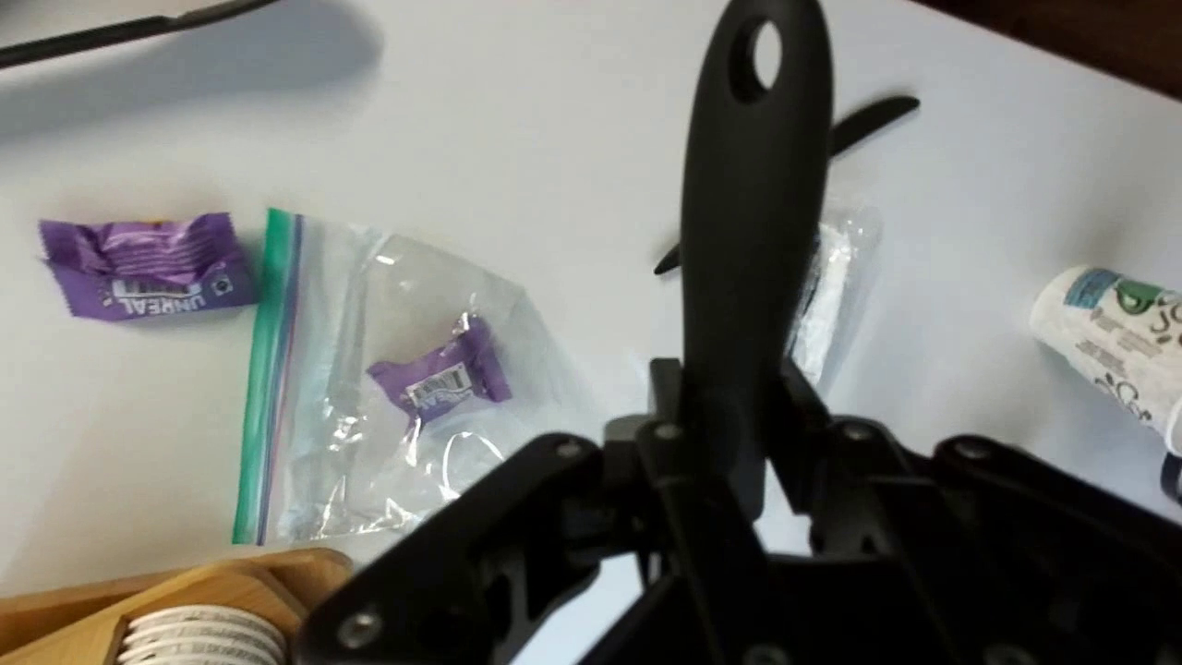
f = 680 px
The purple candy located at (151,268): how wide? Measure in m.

I'd put it at 0.041 metres.

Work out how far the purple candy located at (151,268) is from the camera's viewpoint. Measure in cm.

Looks like 27.9 centimetres.

